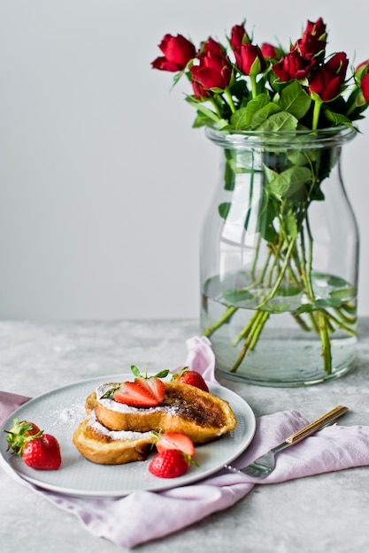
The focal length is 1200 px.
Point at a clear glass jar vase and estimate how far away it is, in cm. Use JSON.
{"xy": [280, 258], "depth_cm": 124.4}
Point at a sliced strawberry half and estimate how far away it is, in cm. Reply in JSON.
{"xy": [134, 396], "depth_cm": 108.3}
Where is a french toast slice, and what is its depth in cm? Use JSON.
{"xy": [167, 414], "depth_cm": 107.0}
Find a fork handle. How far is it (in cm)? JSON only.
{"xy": [317, 424], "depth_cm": 112.1}
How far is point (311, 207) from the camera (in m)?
1.234
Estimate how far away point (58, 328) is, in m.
1.446
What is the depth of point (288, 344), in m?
1.246
